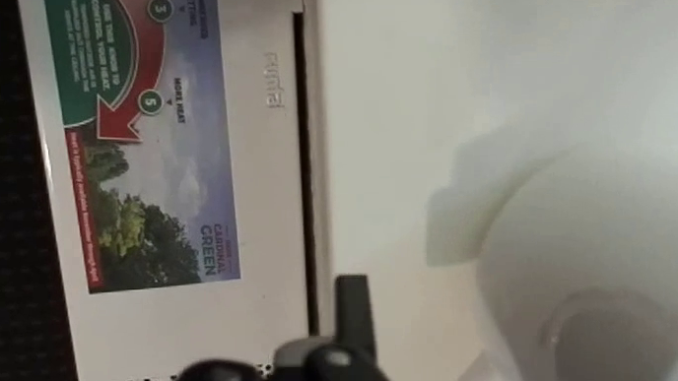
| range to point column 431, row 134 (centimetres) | 19.1 |
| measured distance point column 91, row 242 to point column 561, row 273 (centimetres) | 25.6 |
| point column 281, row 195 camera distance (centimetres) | 36.0 |
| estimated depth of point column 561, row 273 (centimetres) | 15.8 |
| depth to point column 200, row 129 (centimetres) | 34.3 |
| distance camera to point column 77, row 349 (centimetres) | 36.3 |
